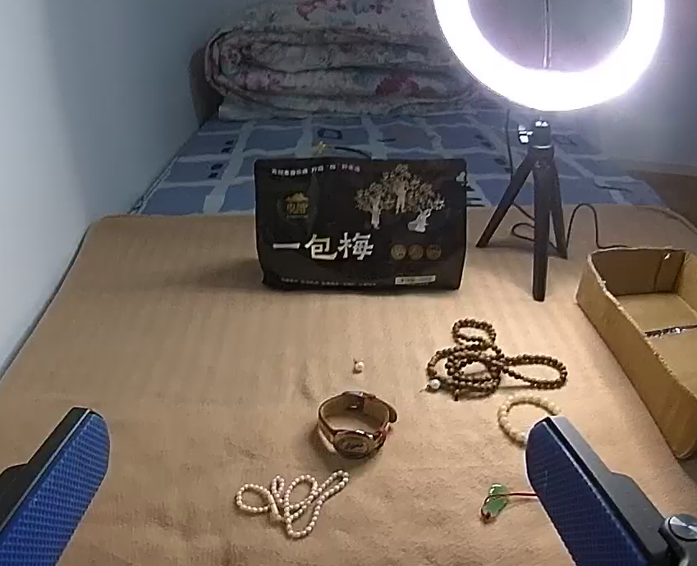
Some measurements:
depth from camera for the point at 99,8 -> 640 mm.
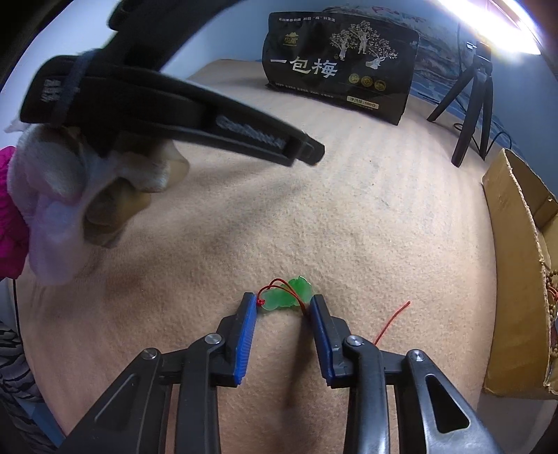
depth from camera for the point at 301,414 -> 87 mm.
